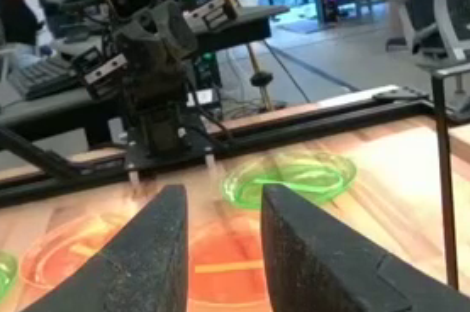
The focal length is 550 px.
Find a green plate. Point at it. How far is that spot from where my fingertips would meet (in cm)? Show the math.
Where the fingertips would meet: at (230, 205), depth ~ 10.9 cm
Green plate: at (314, 173), depth ~ 65.5 cm
Ahead = object depth - fingertip depth = 65.5 - 10.9 = 54.6 cm
Right of the fingertips ~ 15.3 cm
Down from the fingertips ~ 5.5 cm
Total distance = sqrt(ahead**2 + right**2 + down**2) = sqrt(54.6**2 + 15.3**2 + 5.5**2) = 57.0 cm
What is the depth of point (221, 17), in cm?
60.1
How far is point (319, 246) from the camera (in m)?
0.078
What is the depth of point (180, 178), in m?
0.726
